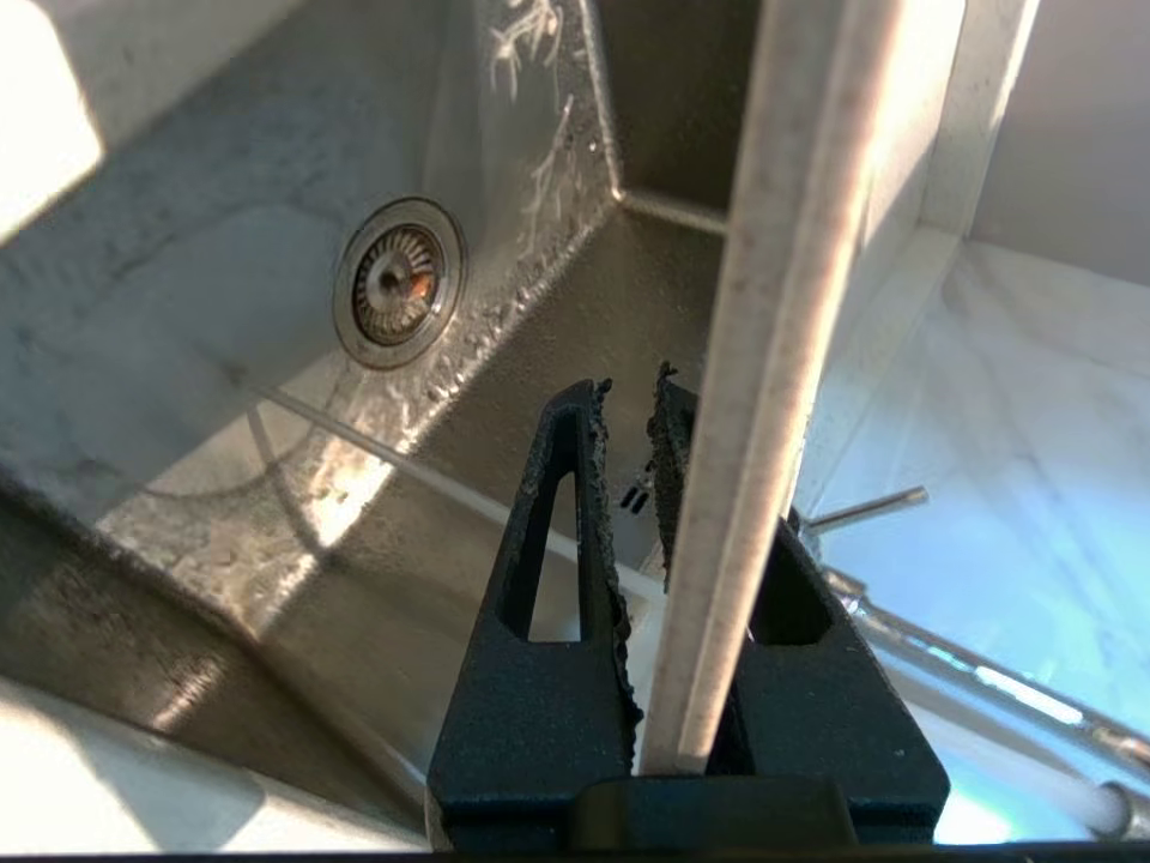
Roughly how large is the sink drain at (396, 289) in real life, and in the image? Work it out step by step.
Physical size ≈ 11.3 cm
Edge pixels: (374, 366), (422, 200)
Size in the image = √((422 - 374)² + (366 - 200)²) = 173 px
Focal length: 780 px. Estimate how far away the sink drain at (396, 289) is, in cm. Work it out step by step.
Distance from the camera = focal length · physical size / size in the image = 780 · 11.3 / 173 = 50.9 cm
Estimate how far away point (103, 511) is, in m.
0.387
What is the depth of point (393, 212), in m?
0.484
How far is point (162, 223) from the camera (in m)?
0.360
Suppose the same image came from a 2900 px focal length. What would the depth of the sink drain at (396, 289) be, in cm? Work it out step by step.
Distance from the camera = focal length · physical size / size in the image = 2900 · 11.3 / 173 = 189.4 cm
